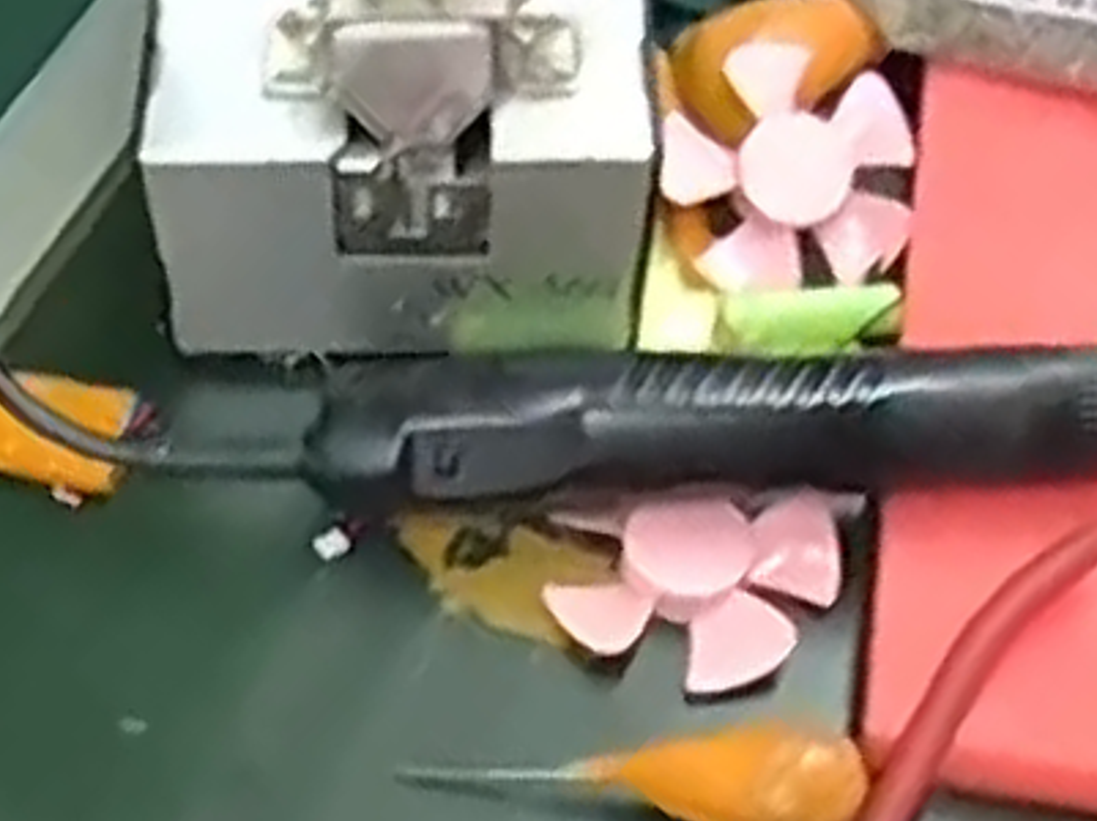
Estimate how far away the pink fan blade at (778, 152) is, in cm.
51.4
